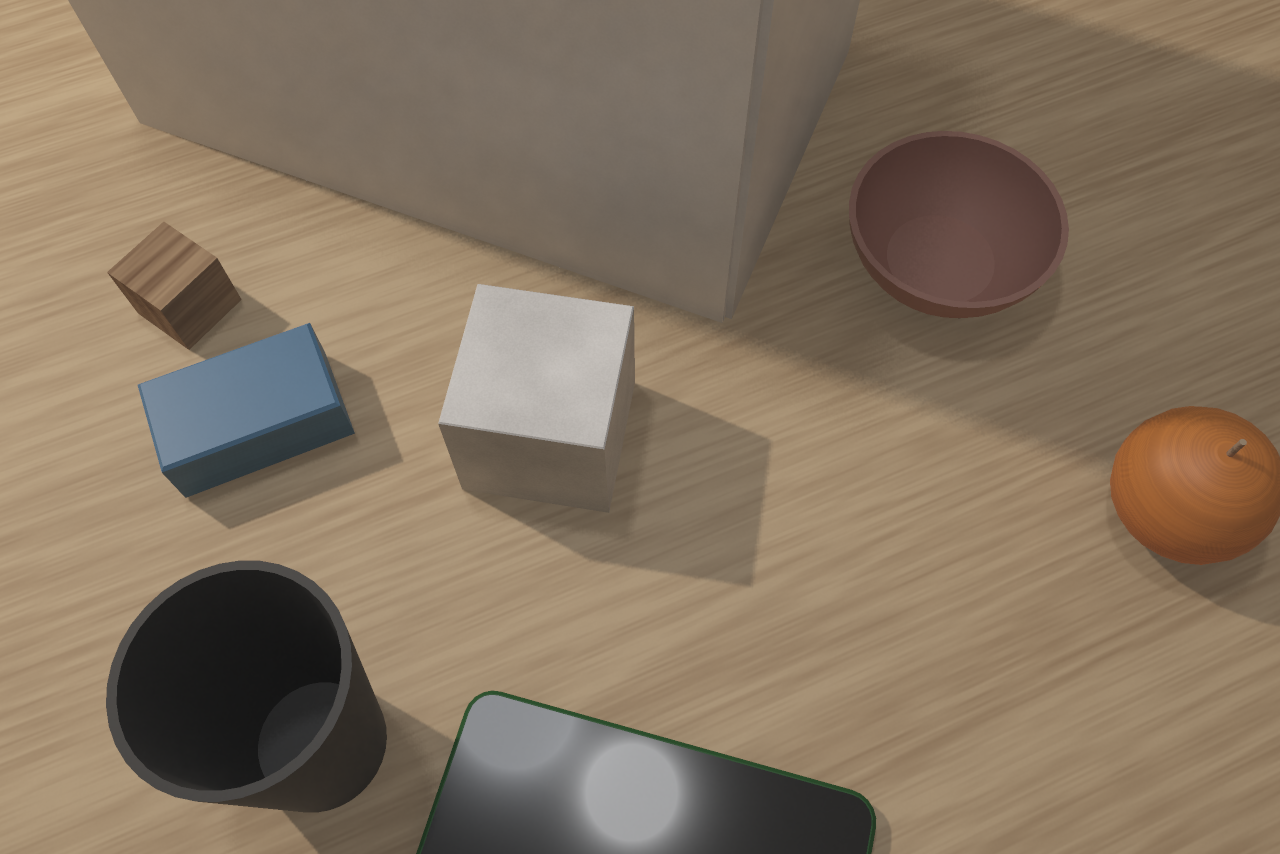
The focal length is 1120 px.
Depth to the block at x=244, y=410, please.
17.7 inches.

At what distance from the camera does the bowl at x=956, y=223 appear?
20.4 inches.

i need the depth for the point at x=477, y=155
18.2 inches.

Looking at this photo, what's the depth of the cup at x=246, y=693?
15.8 inches.

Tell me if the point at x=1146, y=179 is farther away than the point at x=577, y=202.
Yes.

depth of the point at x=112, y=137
21.6 inches.

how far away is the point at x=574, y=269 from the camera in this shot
20.1 inches.

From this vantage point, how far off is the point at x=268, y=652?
15.5 inches.

